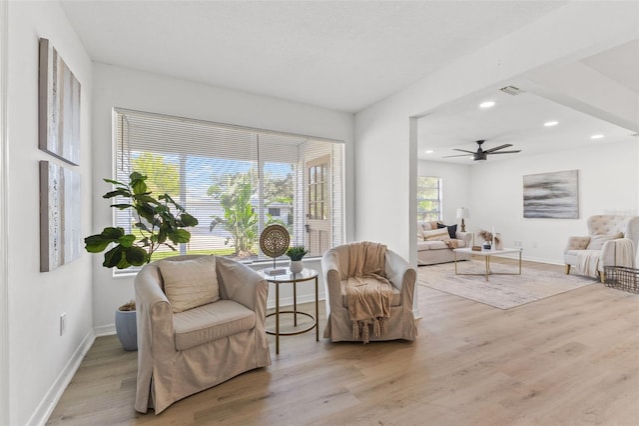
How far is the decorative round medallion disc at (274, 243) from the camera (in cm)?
280.3
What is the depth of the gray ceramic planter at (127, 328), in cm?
244.5
